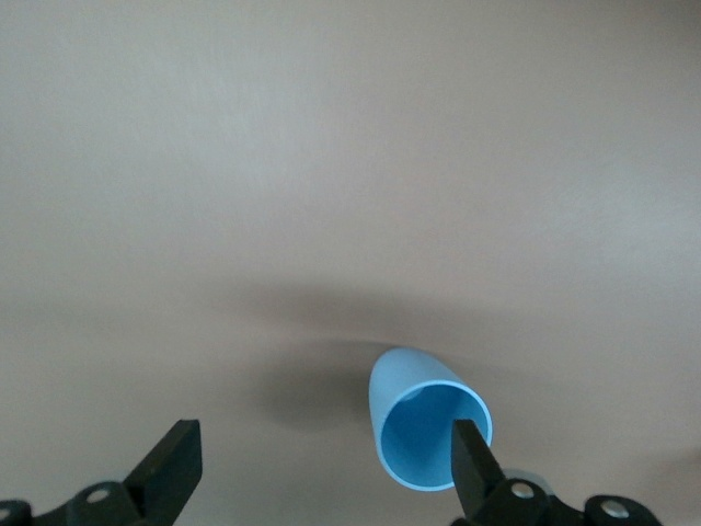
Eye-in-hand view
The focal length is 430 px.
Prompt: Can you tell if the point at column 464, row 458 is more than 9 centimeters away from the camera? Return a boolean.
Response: True

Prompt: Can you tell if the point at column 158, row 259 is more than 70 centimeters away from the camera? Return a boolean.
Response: False

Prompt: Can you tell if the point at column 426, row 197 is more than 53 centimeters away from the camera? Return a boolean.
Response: False

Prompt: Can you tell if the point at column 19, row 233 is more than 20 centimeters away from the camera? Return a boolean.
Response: True

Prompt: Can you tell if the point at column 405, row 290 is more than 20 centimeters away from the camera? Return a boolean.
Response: True

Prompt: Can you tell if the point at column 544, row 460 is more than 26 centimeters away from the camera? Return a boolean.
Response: True

